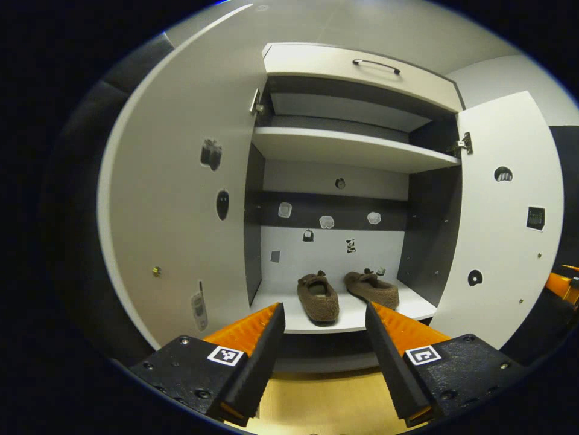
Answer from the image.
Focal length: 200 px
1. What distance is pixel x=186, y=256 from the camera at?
That's 155 mm.
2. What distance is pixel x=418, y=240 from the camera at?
That's 493 mm.
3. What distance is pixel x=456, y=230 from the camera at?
That's 326 mm.
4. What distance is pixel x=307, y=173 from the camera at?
That's 573 mm.
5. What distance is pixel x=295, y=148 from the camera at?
That's 420 mm.
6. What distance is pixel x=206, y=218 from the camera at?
That's 197 mm.
